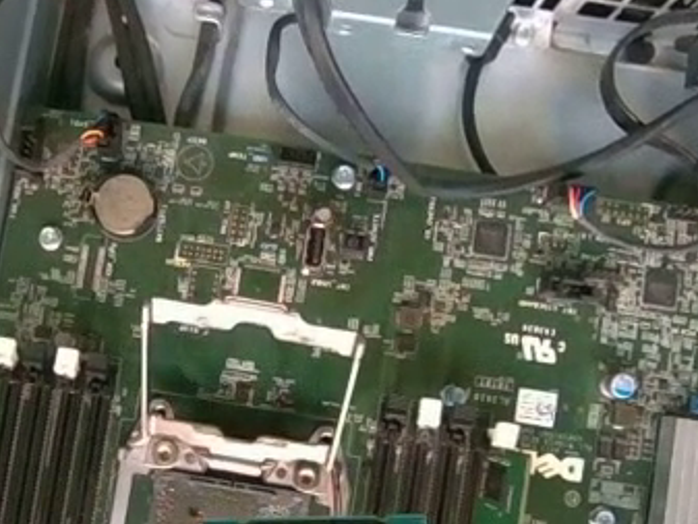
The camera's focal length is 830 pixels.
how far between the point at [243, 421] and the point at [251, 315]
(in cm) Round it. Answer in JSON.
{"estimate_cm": 3}
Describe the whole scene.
A green circuit board full of chips, connectors and slots sits inside a grey metal case. A round silver battery is at the upper left, and a raised metal latch frame stands over a processor socket near the bottom. Black cables loop across the top, some ending in coloured wires plugged into the board.
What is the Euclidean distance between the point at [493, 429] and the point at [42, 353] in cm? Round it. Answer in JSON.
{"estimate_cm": 14}
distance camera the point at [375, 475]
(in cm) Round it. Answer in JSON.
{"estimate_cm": 26}
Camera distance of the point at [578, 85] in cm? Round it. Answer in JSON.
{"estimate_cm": 31}
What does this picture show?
It shows the inside of a metal computer case, with a green circuit board and black cables running above it.
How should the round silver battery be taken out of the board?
Release it gently and lift by its edge.
